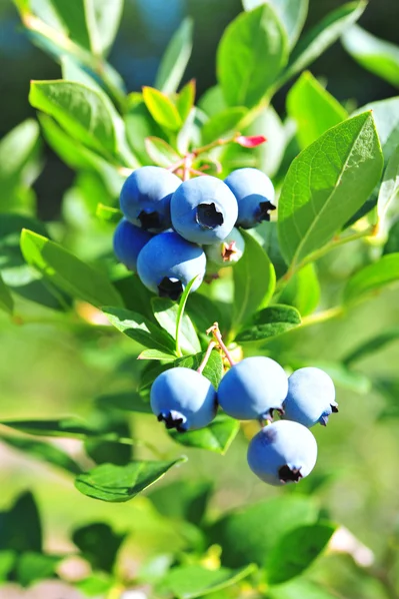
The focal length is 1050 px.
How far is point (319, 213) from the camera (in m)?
0.247
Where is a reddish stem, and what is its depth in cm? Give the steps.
Location: (220, 341)
Endpoints: (212, 324), (233, 365)
Size in the image = sqrt((233 - 212)^2 + (365 - 324)^2) = 46 px
True size ≈ 1.0 cm
Depth = focal length * true size / size in the image = 1050 * 1.0 / 46 = 22.8 cm
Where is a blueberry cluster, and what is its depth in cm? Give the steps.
Location: (259, 404)
Endpoints: (153, 384), (325, 424)
Size in the image = sqrt((325 - 153)^2 + (424 - 384)^2) = 177 px
True size ≈ 3.6 cm
Depth = focal length * true size / size in the image = 1050 * 3.6 / 177 = 21.4 cm
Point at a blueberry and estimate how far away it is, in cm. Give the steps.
Location: (253, 388)
Endpoints: (221, 406), (284, 372)
Size in the image = sqrt((284 - 221)^2 + (406 - 372)^2) = 72 px
True size ≈ 1.4 cm
Depth = focal length * true size / size in the image = 1050 * 1.4 / 72 = 20.4 cm
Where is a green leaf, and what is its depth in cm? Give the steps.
Location: (328, 186)
Endpoints: (284, 256), (370, 114)
Size in the image = sqrt((370 - 284)^2 + (256 - 114)^2) = 166 px
True size ≈ 3.8 cm
Depth = focal length * true size / size in the image = 1050 * 3.8 / 166 = 24.0 cm
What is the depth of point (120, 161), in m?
0.291
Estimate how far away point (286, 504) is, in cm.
32.2
